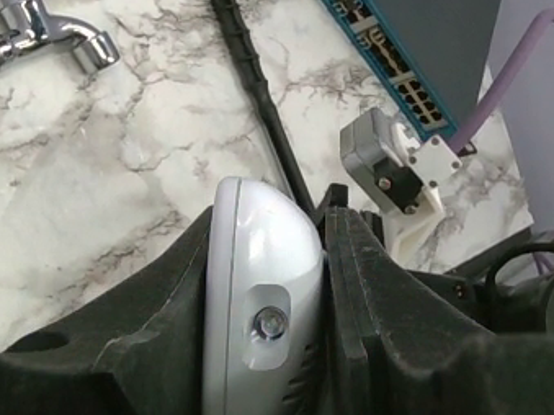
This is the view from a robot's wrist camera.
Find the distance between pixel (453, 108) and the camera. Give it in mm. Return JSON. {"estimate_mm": 626}
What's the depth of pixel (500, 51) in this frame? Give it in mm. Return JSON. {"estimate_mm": 848}
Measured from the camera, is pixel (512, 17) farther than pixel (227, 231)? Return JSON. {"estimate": true}
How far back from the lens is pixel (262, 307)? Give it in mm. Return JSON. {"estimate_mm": 107}
